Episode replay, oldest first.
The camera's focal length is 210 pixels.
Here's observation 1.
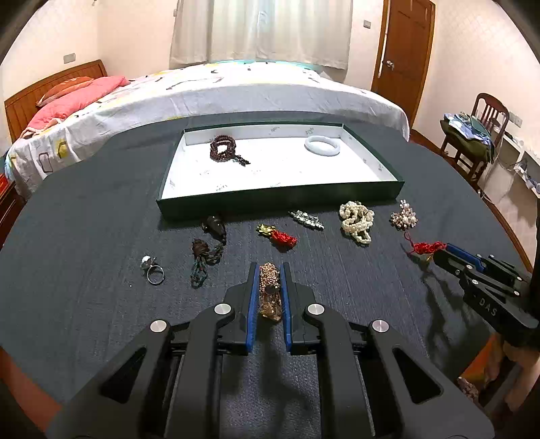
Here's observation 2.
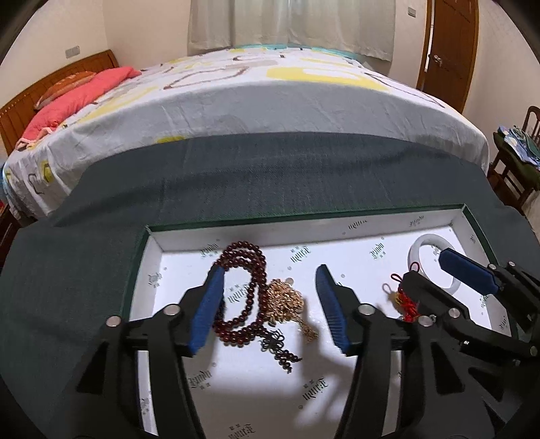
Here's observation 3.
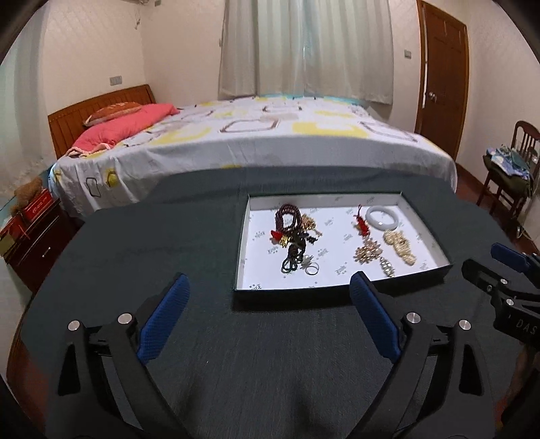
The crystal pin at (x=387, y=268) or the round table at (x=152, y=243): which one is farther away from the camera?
the round table
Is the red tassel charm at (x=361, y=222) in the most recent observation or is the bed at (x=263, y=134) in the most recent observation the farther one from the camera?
the bed
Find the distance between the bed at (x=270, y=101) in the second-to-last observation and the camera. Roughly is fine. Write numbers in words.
thirty-three centimetres
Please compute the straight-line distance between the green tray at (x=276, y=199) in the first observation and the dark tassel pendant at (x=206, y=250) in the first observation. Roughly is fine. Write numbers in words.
ten centimetres
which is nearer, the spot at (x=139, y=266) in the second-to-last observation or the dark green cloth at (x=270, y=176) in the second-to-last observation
the spot at (x=139, y=266) in the second-to-last observation
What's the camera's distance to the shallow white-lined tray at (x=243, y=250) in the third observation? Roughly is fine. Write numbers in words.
thirty-one centimetres
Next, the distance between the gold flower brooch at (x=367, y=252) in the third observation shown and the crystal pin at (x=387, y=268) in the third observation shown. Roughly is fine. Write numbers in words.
four centimetres
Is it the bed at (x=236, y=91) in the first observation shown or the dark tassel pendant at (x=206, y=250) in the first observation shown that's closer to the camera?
the dark tassel pendant
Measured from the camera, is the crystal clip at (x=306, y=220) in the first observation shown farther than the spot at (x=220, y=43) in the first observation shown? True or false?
false
